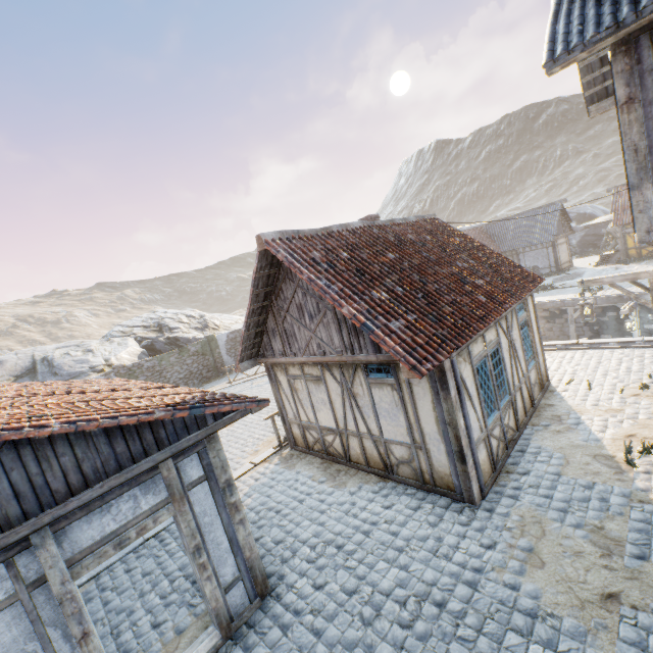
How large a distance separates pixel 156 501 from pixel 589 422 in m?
8.99

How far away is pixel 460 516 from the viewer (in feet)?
19.6

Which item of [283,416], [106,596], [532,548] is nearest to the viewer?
[532,548]

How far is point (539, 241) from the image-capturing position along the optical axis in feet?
93.5

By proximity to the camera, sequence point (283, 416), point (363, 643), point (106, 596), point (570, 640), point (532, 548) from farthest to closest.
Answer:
point (283, 416), point (106, 596), point (532, 548), point (363, 643), point (570, 640)

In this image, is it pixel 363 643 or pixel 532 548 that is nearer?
pixel 363 643

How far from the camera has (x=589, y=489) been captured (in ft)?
19.0

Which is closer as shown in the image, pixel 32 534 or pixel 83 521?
pixel 32 534

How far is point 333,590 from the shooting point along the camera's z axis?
524 cm

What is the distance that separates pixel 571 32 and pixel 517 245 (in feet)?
94.8

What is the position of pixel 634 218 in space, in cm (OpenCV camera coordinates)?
(488, -171, 518)

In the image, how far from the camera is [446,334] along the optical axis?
6.04m

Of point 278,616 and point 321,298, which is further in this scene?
point 321,298

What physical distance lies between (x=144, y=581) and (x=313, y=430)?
15.6ft

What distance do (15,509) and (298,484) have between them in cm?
588

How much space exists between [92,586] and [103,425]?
18.0 ft

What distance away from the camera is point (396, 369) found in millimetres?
6516

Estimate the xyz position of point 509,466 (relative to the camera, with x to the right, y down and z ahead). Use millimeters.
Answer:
(3863, 2959, 6887)

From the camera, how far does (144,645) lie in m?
5.20

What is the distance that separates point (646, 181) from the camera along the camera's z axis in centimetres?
497

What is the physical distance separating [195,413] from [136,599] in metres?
4.40

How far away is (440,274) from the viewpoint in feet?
26.6

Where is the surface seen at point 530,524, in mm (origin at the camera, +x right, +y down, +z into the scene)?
(3380, 3295, 5422)
